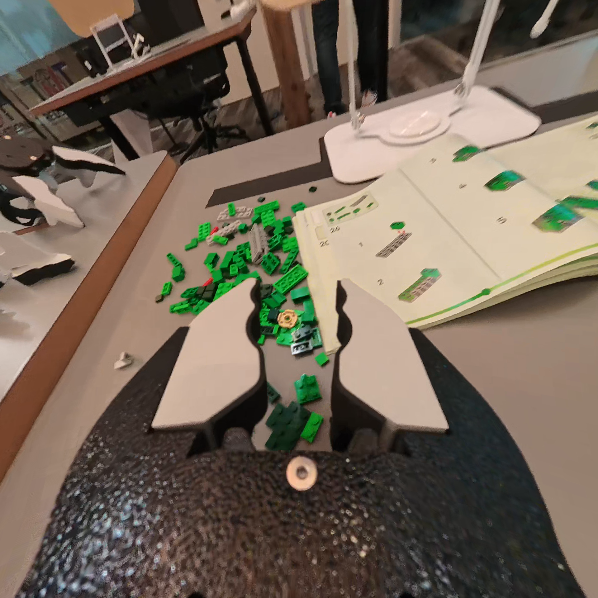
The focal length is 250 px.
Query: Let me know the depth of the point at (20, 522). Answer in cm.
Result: Measured from the camera, the point at (20, 522) is 17.0 centimetres away.
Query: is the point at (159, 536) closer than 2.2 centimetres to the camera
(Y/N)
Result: N
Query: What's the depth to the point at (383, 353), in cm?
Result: The distance from the camera to the point at (383, 353) is 8.3 centimetres.
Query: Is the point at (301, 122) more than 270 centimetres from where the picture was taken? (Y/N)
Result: N
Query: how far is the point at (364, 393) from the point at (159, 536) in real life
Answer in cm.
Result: The direct distance between the point at (159, 536) and the point at (364, 393) works out to 5.2 centimetres.
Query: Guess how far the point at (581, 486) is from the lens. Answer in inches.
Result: The point at (581, 486) has a depth from the camera of 4.6 inches.
